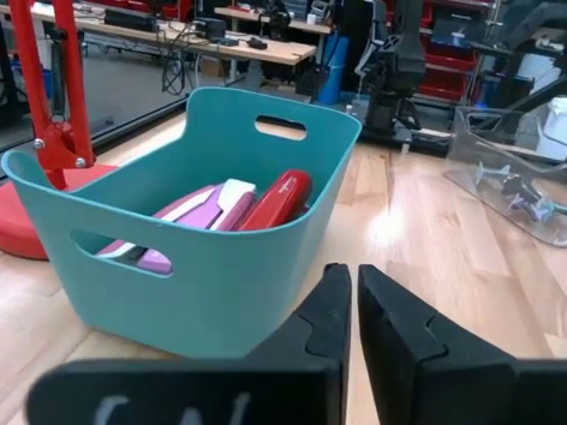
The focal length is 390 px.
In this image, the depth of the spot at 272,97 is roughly 17.0 inches.
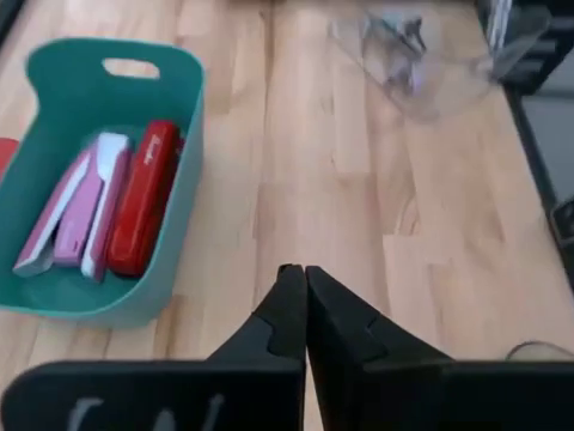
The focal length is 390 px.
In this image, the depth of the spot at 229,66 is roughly 21.6 inches.
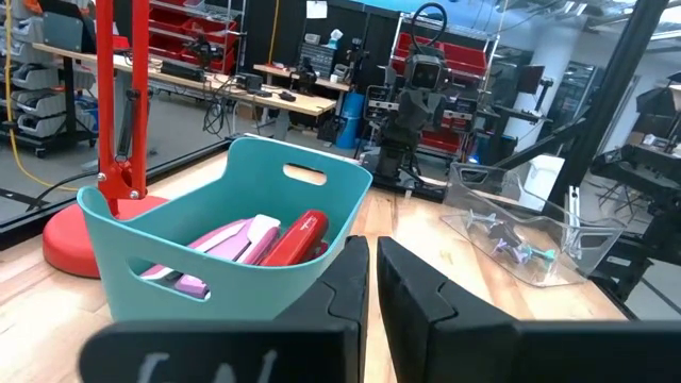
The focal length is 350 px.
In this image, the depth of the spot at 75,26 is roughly 87.2 inches.
